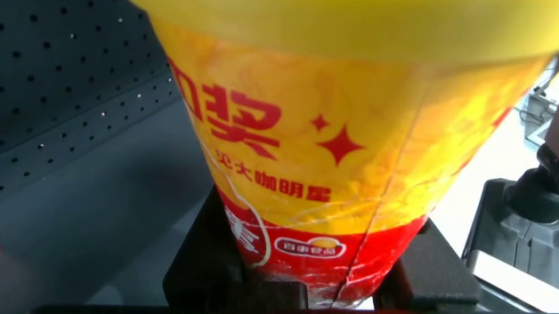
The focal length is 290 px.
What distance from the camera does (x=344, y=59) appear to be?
0.034 meters

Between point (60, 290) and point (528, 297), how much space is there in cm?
57.7

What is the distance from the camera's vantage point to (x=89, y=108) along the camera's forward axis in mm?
328

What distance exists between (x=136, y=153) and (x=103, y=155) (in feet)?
0.122

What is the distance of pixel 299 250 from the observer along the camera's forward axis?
63 millimetres

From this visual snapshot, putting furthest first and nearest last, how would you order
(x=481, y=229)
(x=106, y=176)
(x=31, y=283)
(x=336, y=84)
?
(x=481, y=229) > (x=106, y=176) > (x=31, y=283) > (x=336, y=84)

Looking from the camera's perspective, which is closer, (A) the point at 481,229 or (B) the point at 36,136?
(B) the point at 36,136

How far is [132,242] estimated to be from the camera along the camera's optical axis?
0.301 meters

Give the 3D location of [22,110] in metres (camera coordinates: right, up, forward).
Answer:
(-0.236, 0.042, 0.268)

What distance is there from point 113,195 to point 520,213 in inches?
25.23

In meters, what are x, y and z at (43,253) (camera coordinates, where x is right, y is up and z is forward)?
(-0.225, -0.092, 0.276)

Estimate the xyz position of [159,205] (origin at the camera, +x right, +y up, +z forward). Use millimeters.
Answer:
(-136, -56, 334)

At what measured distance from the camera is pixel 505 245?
1.535ft

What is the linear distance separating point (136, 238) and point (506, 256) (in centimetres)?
53.1

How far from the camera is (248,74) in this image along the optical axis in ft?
0.124

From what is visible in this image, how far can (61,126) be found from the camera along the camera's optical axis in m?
0.311

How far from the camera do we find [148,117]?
41.5 cm

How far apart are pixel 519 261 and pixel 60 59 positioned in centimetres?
65.6

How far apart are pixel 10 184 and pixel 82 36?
0.168m

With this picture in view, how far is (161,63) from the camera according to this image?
0.382 meters

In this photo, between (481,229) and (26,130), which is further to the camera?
(481,229)

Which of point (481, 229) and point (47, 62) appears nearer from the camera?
point (47, 62)

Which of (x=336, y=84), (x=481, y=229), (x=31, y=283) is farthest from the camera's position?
(x=481, y=229)
